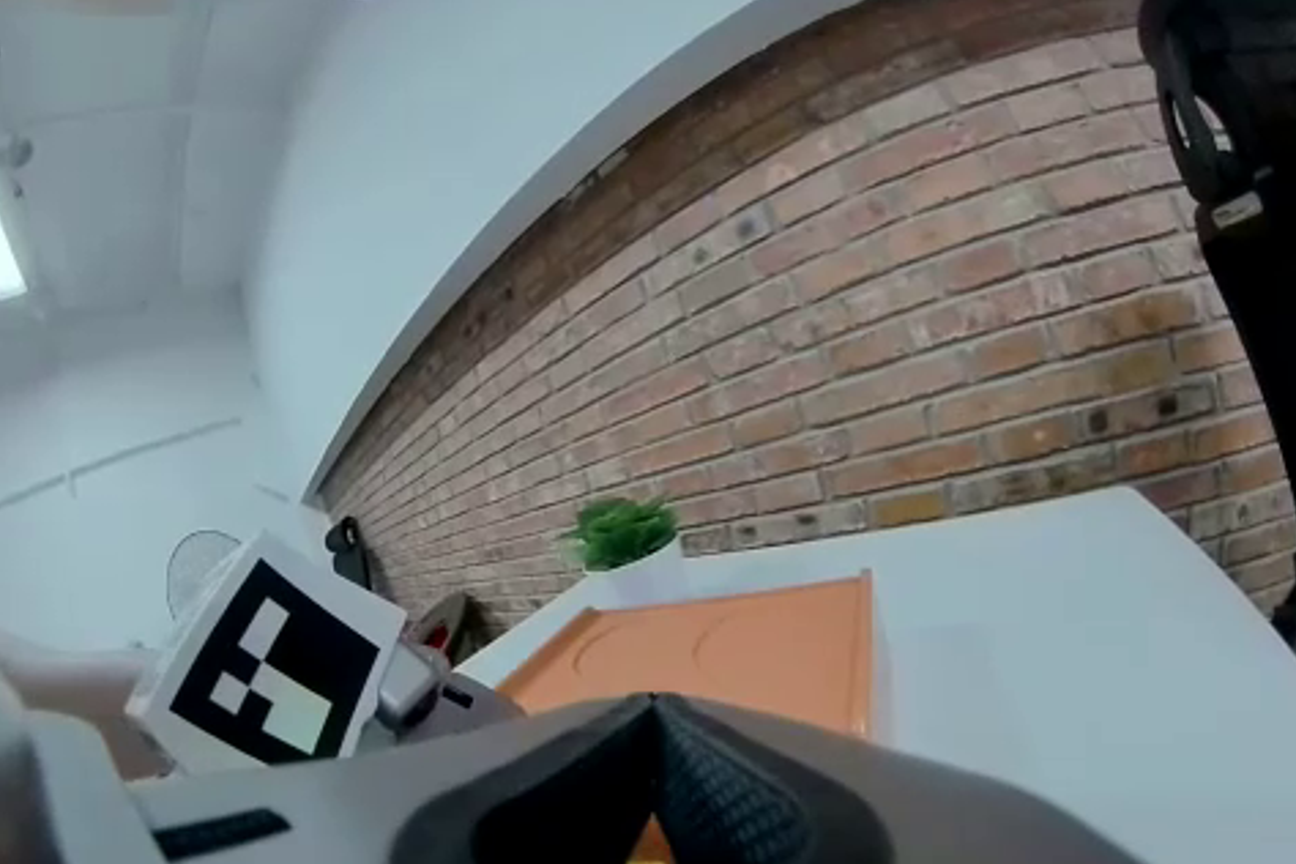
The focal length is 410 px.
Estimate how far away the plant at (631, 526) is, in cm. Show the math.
Actual size: about 9.9 cm
Edges: (578, 544), (671, 513)
Size in pixels = sqrt((671 - 578)^2 + (544 - 513)^2) = 98 px
Distance from the camera = focal length * actual size / size in pixels = 410 * 9.9 / 98 = 41.4 cm
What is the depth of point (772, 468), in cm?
67.2
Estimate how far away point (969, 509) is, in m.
0.516
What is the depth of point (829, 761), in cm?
6.8
